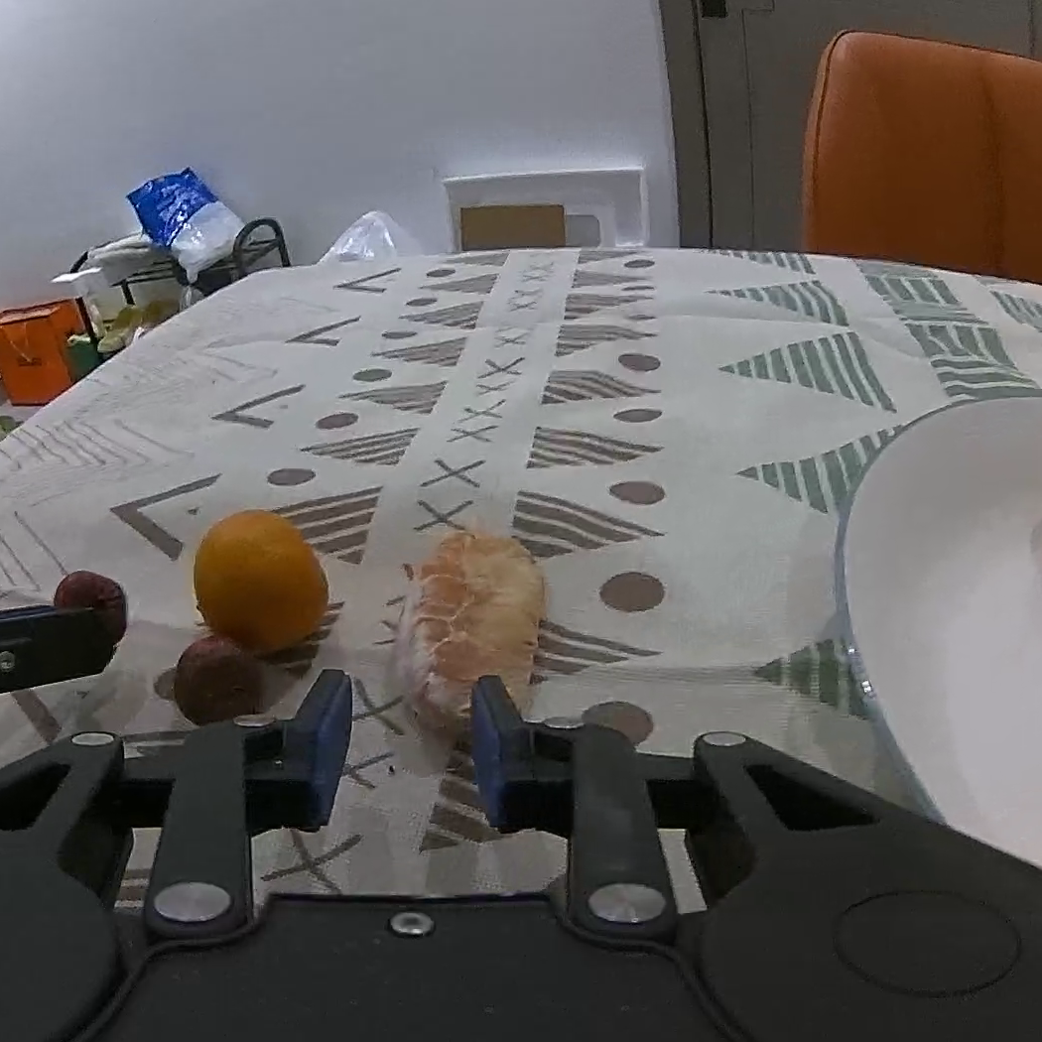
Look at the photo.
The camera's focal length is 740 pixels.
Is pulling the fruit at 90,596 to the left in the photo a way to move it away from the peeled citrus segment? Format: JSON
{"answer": "yes"}

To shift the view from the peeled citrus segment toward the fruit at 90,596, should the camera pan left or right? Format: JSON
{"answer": "left"}

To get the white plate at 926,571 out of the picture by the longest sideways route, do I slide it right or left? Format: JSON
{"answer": "left"}

